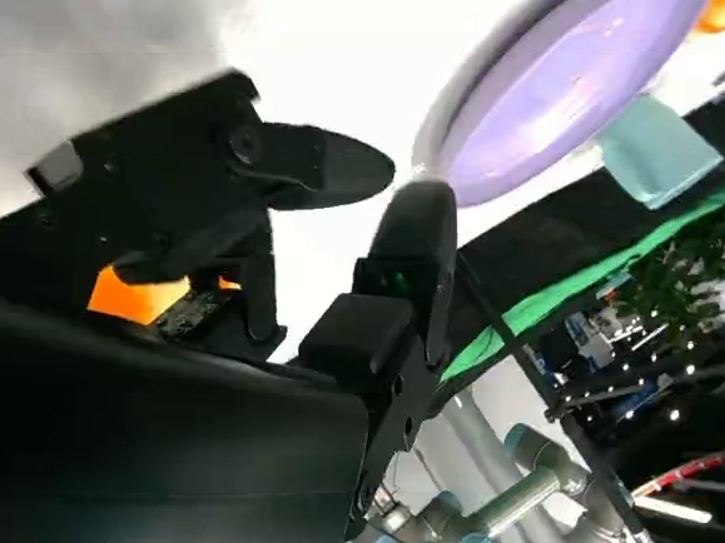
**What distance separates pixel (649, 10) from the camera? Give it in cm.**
around 29.4 centimeters

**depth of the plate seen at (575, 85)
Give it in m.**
around 0.346 meters

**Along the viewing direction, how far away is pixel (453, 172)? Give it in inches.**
around 13.3 inches

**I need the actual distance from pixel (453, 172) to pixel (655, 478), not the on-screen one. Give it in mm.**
around 5462 millimeters

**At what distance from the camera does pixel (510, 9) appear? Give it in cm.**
around 22.9 centimeters

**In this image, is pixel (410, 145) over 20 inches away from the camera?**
no

